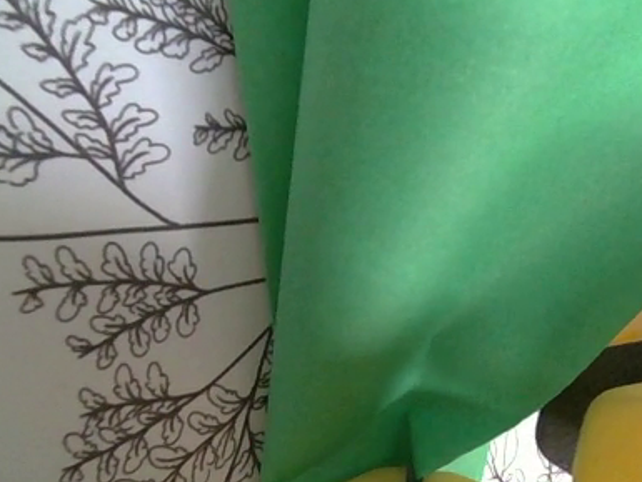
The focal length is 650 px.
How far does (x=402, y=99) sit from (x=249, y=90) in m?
0.019

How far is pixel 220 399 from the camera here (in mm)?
82

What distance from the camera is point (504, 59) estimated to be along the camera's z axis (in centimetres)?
7.2

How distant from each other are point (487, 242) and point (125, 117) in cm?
4.4

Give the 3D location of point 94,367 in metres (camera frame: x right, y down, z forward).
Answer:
(-0.024, 0.014, 0.074)

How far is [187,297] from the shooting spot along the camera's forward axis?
79 mm

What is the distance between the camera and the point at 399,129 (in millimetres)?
72

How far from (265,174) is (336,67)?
0.017 m

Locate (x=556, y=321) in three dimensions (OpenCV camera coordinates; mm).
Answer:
(32, 11, 84)

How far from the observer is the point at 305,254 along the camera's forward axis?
0.077m

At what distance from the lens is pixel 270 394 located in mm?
83

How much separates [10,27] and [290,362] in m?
0.046

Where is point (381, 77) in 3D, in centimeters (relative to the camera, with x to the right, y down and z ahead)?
(0.7, -1.8, 7.1)

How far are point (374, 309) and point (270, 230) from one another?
0.017m

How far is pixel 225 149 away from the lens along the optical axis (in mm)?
80

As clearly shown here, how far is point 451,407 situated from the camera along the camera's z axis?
86 millimetres

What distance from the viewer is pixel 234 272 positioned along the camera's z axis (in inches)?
3.20

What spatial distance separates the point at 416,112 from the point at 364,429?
0.135 ft
